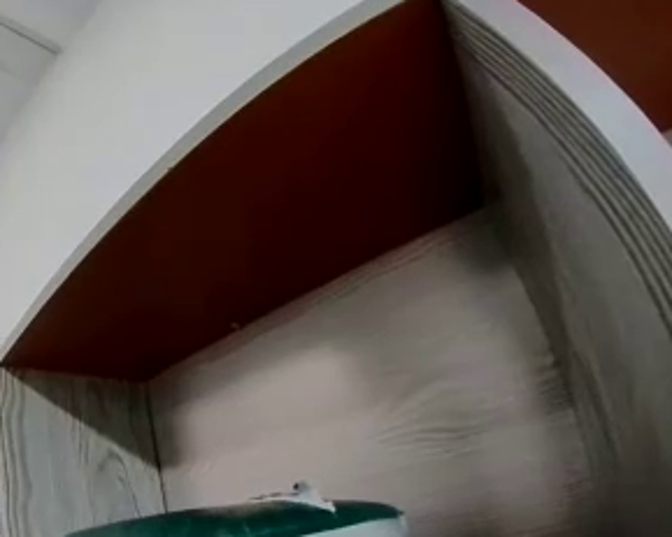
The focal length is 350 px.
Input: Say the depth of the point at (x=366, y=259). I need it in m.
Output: 0.220 m
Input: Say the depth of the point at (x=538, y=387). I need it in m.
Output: 0.161 m
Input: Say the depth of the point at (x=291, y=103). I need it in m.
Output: 0.120 m
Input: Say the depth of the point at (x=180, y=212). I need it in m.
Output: 0.140 m
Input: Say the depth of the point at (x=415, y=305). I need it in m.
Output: 0.202 m
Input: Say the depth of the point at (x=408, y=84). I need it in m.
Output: 0.128 m
